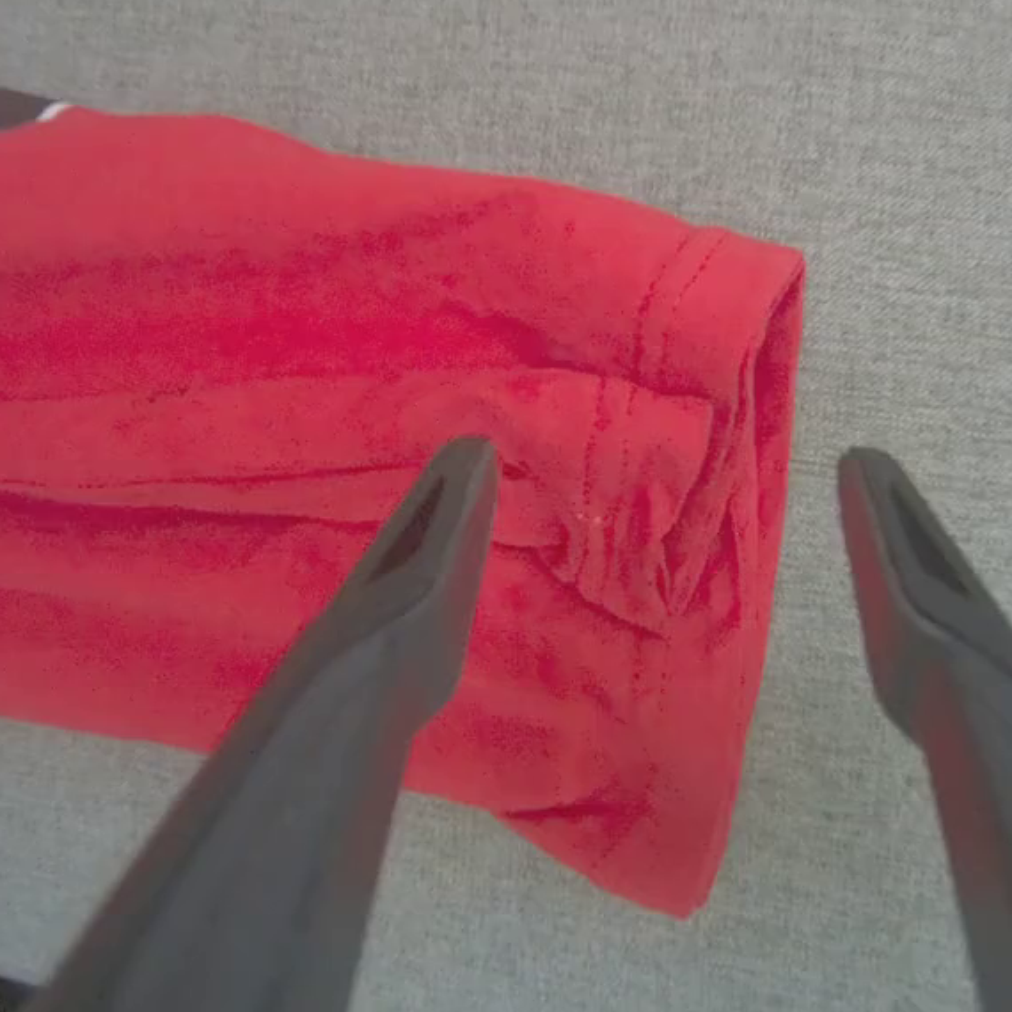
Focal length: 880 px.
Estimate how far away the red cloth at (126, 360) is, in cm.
16.5
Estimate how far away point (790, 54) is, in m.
0.16
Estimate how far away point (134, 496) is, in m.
0.15
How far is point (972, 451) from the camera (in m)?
0.15
